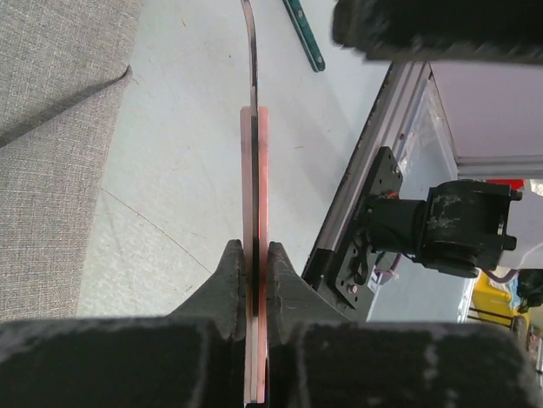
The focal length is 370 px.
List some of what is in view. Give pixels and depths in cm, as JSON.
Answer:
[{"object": "teal utensil", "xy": [303, 34], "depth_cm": 34.6}, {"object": "fork", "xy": [254, 169], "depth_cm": 11.5}]

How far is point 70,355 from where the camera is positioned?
0.031 meters

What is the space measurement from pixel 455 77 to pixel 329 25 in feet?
1.050

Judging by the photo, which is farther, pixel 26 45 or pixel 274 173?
pixel 274 173

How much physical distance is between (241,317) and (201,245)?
203 millimetres

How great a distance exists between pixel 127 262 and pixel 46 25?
0.134 m

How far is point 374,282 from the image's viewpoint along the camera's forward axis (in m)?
0.473

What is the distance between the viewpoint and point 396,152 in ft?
1.673

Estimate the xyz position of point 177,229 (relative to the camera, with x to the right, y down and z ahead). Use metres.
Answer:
(-0.065, 0.017, 0.257)

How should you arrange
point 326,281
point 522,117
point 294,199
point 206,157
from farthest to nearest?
point 522,117 > point 326,281 > point 294,199 > point 206,157

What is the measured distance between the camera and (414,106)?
553 millimetres

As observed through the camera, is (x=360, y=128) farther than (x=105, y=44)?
Yes

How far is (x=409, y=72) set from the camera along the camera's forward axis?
53.7 centimetres

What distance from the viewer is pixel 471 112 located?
2.103 feet

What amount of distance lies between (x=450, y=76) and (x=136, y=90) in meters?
0.542

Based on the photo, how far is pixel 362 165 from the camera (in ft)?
1.469

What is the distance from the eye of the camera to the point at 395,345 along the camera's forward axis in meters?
0.032

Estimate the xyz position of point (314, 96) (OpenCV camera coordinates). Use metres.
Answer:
(0.042, -0.107, 0.370)
